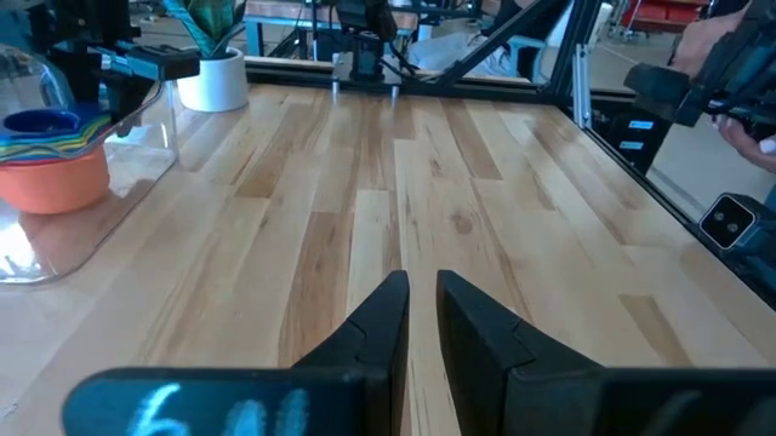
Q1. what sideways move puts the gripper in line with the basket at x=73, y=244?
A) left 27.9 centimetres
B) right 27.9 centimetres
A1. A

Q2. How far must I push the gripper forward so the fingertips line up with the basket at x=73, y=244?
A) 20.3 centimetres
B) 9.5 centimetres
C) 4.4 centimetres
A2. A

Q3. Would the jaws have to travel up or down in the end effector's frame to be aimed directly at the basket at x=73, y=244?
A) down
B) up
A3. A

